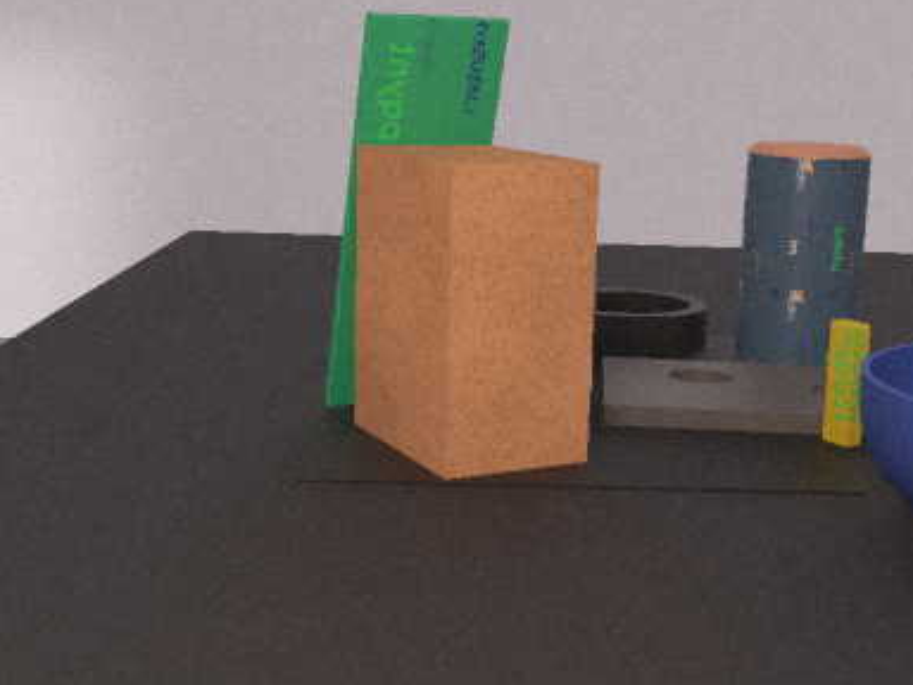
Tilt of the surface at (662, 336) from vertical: 0 deg
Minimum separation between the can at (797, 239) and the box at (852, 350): 5 inches
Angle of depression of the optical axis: 12 deg
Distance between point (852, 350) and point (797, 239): 6 inches
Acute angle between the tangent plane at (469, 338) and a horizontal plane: 90 deg
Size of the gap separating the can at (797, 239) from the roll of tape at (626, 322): 1 inch
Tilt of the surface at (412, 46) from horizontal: 76 deg
